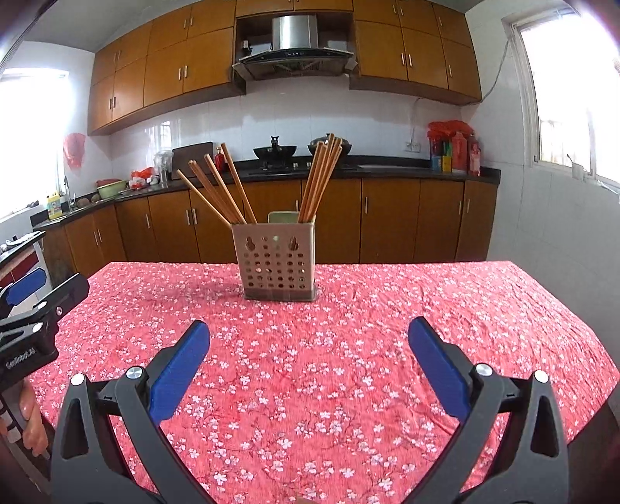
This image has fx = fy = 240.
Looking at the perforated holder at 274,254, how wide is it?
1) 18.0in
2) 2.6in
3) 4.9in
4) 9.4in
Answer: 3)
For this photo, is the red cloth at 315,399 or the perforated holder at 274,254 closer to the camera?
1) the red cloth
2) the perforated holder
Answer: 1)
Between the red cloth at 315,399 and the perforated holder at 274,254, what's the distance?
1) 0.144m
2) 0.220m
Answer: 2)
